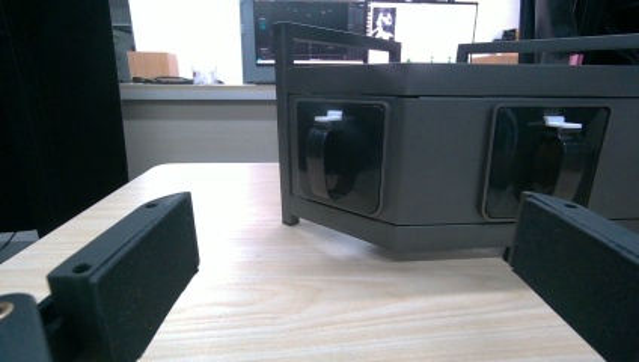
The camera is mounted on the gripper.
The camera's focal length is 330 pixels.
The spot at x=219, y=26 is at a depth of 370 cm.
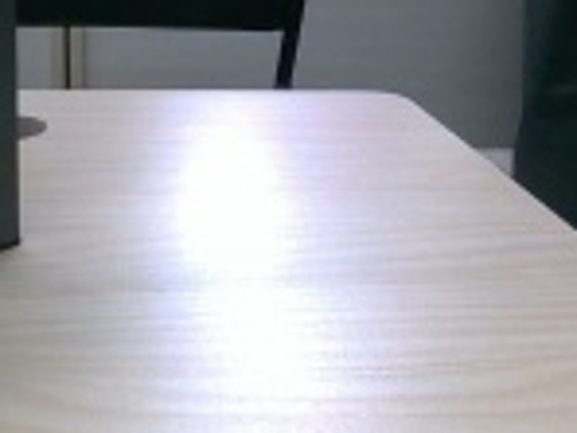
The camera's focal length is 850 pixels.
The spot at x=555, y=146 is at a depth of 132 cm.
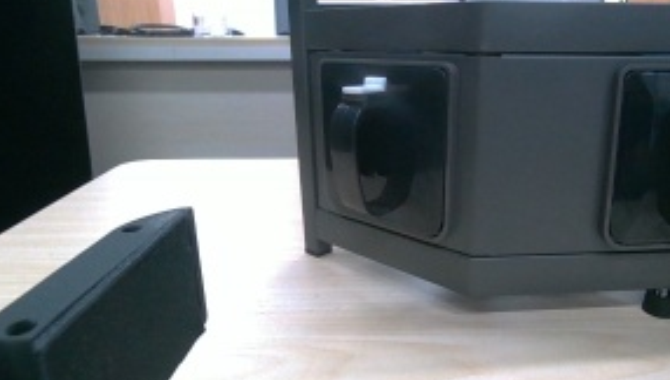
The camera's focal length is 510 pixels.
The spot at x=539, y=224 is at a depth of 22 cm.
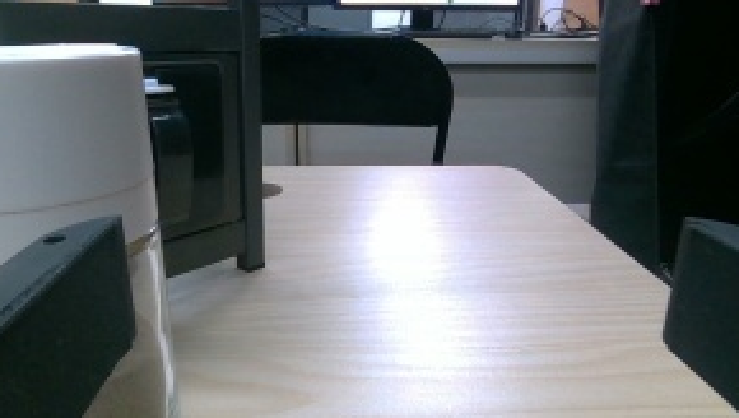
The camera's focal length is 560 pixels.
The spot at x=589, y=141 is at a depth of 163 cm.
